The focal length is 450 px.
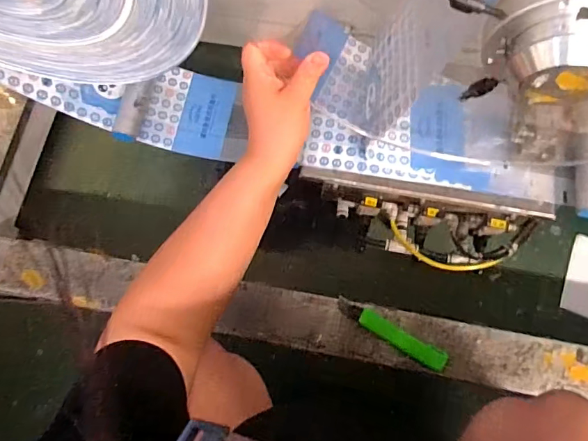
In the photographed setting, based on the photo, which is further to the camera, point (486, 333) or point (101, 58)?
point (486, 333)

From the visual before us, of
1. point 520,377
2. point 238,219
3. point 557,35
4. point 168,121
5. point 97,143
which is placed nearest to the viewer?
point 557,35

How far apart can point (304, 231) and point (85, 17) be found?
1.936ft

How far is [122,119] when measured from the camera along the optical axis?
2.257 ft

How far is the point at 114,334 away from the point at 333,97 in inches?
19.74

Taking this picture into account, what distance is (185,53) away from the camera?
47.7cm

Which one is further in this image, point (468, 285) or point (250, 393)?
point (468, 285)

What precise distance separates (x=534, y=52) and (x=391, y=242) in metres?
0.43

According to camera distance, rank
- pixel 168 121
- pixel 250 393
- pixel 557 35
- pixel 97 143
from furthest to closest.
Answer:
pixel 97 143 → pixel 168 121 → pixel 250 393 → pixel 557 35

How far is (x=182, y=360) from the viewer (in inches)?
16.20

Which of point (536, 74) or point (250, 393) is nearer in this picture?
point (536, 74)

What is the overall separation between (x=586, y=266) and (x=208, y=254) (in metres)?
0.82

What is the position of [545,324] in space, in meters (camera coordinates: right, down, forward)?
(0.469, 0.192, 0.869)

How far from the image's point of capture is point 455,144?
71.9cm

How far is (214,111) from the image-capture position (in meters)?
0.77

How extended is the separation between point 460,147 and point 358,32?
293mm

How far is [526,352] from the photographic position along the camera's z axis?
2.210 ft

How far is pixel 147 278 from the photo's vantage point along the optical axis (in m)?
0.41

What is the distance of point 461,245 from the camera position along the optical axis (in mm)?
732

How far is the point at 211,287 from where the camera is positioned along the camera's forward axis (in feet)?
1.39

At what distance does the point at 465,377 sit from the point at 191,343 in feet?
1.41

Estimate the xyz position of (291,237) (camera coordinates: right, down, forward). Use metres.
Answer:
(-0.007, 0.033, 0.931)

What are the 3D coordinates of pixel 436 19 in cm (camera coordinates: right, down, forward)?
(15.5, -22.1, 48.1)
